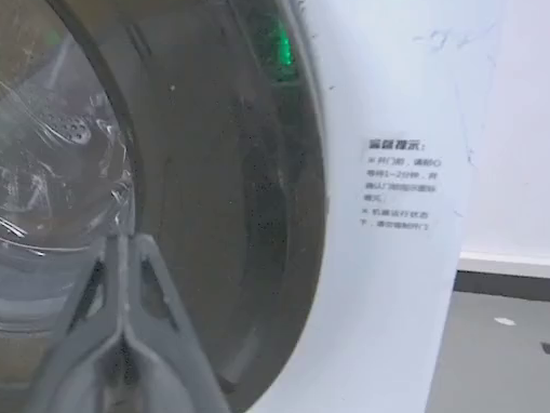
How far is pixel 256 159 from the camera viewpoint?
0.225m

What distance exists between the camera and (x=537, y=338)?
0.841 metres

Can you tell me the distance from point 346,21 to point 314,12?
0.042 ft

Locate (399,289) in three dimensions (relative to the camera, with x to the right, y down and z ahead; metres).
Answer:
(0.060, 0.042, 0.296)

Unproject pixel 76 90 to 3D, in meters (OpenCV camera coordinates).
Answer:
(-0.111, -0.068, 0.289)

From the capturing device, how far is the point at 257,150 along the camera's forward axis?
22.3 centimetres

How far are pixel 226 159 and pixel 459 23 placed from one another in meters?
0.100

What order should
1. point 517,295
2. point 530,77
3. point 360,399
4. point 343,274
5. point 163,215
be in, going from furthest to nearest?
1. point 517,295
2. point 530,77
3. point 360,399
4. point 343,274
5. point 163,215

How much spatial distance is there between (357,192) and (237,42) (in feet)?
0.327

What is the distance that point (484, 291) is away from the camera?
905 millimetres

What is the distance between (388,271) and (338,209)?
0.043 m

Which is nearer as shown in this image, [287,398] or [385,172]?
[385,172]

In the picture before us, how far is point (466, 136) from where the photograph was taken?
0.821 feet

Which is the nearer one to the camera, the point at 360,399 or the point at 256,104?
the point at 256,104

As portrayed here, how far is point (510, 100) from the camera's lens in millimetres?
762

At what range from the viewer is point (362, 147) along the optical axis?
0.258 metres

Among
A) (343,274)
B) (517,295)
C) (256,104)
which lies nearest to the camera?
(256,104)

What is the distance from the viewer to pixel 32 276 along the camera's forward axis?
0.370m

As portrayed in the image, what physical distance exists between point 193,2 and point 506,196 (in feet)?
2.336

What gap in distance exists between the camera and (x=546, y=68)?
739mm

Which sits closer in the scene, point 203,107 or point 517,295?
point 203,107

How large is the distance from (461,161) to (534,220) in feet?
2.104

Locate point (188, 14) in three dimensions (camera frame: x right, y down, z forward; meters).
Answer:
(-0.032, -0.073, 0.202)
